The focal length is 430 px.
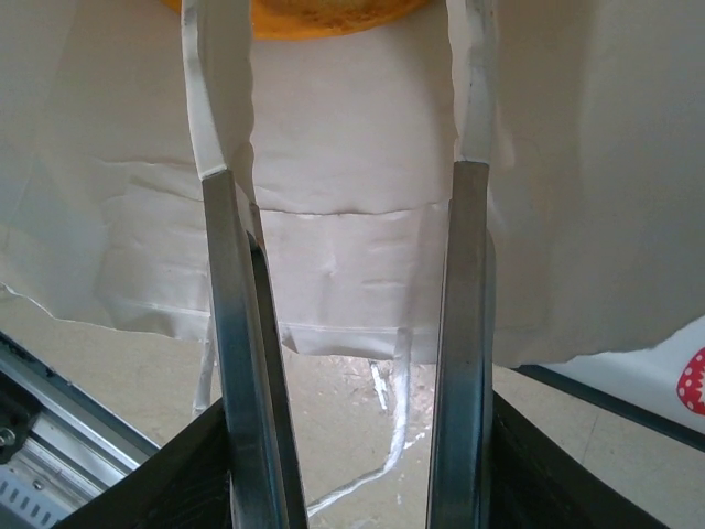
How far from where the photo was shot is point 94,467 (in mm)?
338

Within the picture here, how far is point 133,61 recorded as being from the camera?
24.0cm

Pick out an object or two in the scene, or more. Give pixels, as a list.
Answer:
- orange bun (297, 13)

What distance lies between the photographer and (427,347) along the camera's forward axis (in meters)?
0.251

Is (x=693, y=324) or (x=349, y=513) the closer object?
(x=693, y=324)

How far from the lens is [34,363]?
322mm

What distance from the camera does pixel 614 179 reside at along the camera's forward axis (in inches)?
8.21

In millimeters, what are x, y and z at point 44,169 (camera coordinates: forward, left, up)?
(254, 183, 55)

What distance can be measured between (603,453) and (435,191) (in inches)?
7.46

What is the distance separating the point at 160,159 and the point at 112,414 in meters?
0.201

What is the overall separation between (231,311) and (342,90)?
0.532 feet

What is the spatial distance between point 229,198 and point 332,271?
0.143m

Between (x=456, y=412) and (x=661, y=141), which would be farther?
(x=661, y=141)

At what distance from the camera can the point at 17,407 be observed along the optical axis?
12.75 inches

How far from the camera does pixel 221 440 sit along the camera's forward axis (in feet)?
0.269

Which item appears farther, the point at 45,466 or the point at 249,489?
the point at 45,466

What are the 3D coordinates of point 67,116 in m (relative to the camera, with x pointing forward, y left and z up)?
(0.249, 0.166, 0.085)

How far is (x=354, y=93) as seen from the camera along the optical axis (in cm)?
21.8
